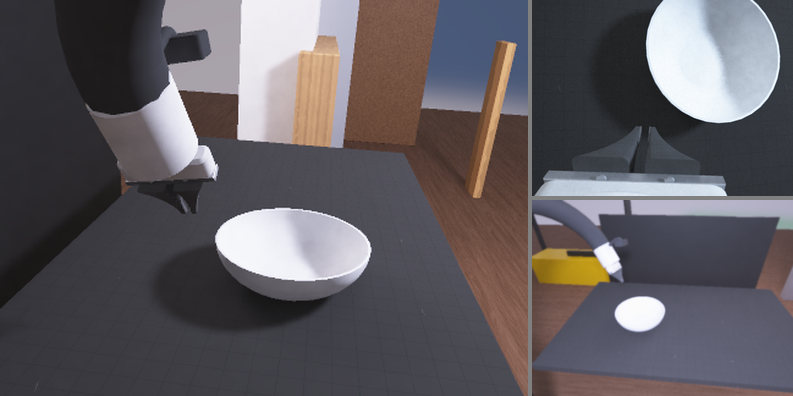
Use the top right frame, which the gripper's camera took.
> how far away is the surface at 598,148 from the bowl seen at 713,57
About 231 mm, straight-line.
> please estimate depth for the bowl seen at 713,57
Around 303 mm.
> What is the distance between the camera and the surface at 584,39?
That's 269 mm.
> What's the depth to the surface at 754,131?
Roughly 310 mm.
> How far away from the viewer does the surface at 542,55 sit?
Maybe 256 mm.
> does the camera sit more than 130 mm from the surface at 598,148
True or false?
True.
